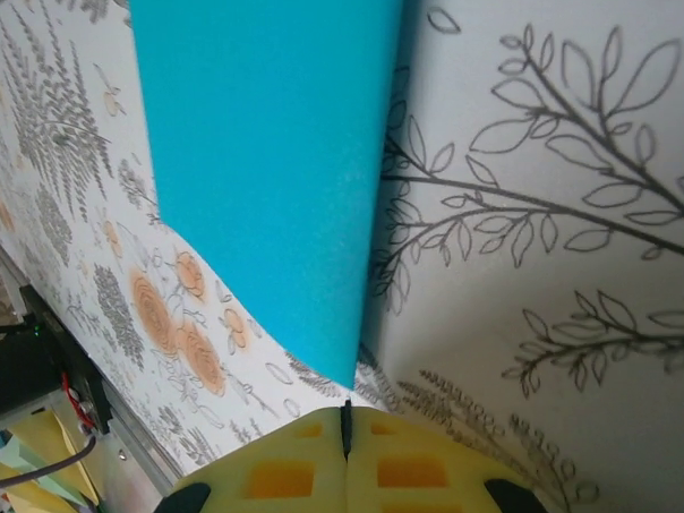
point (42, 171) depth from viewpoint	256 millimeters
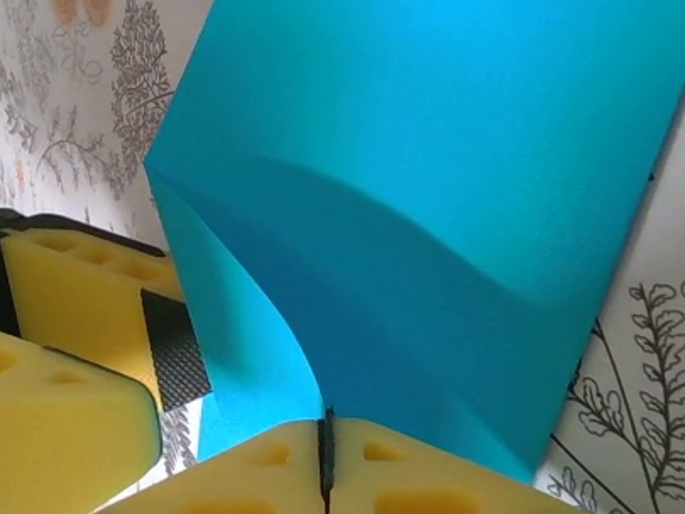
point (24, 322) depth from viewpoint	159 millimeters
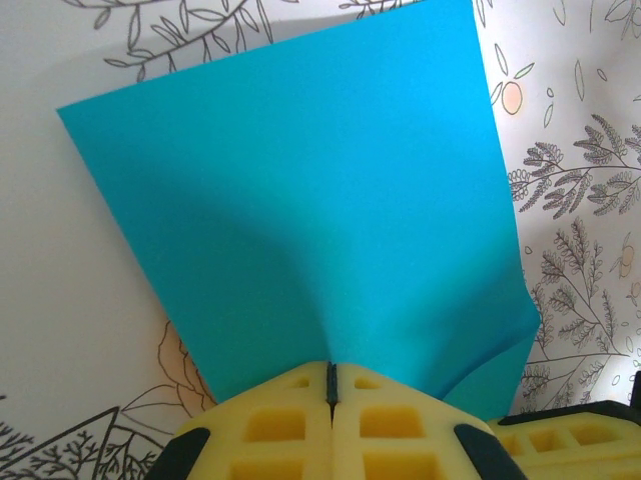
point (595, 188) depth from viewpoint	142 millimeters
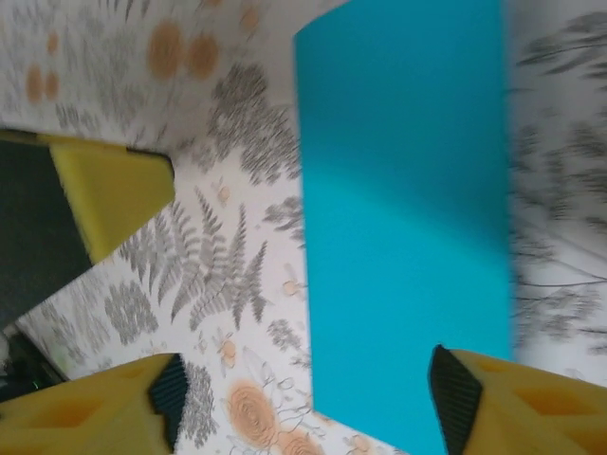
point (233, 22) depth from viewpoint	221 millimeters
